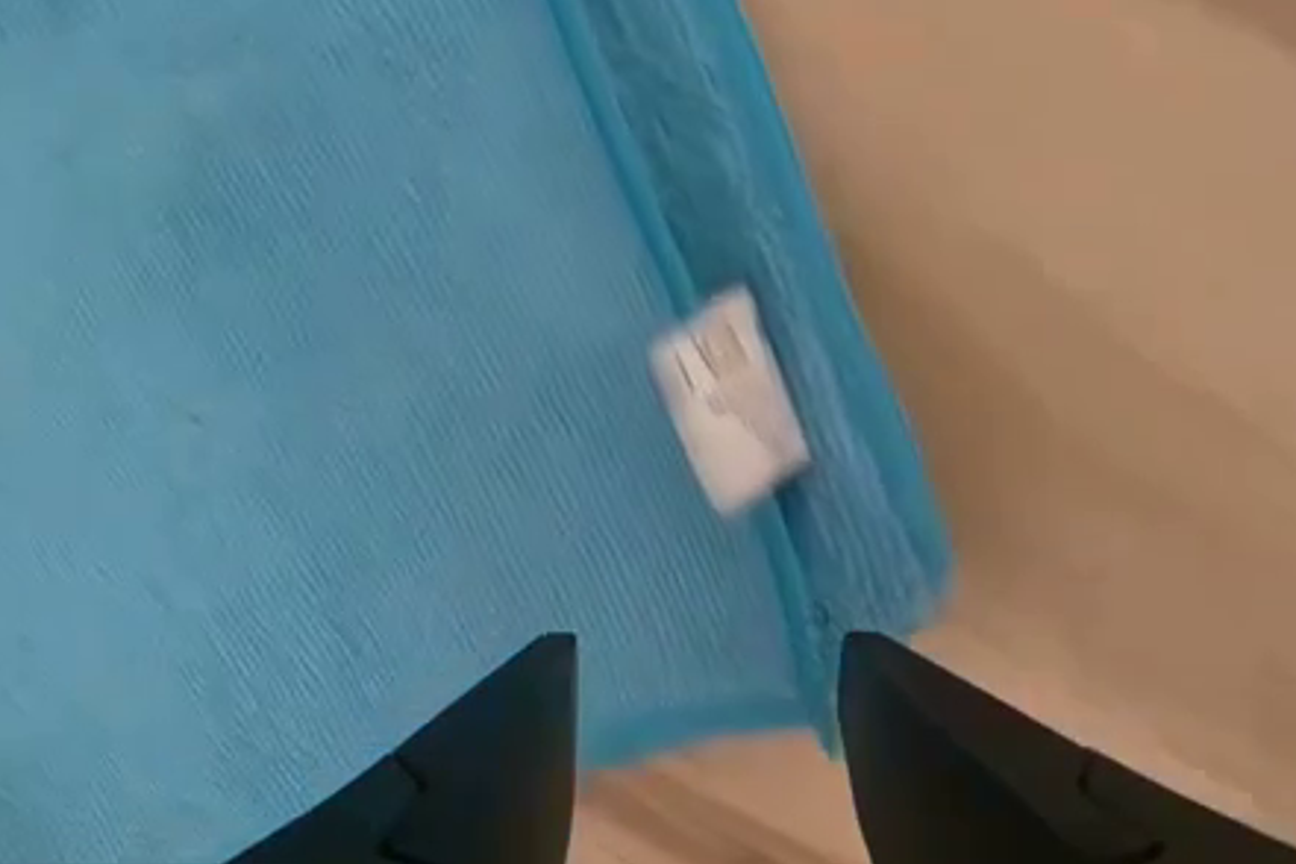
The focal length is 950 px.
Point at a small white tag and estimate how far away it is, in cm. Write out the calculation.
Position in the image: (724, 404)
Edge pixels: (694, 314), (766, 494)
Size in pixels = sqrt((766 - 694)**2 + (494 - 314)**2) = 194 px
Actual size ~ 2.8 cm
Depth = focal length * actual size / size in pixels = 950 * 2.8 / 194 = 13.7 cm
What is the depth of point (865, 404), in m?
0.134
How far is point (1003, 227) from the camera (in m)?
0.126
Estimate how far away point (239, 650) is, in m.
0.161
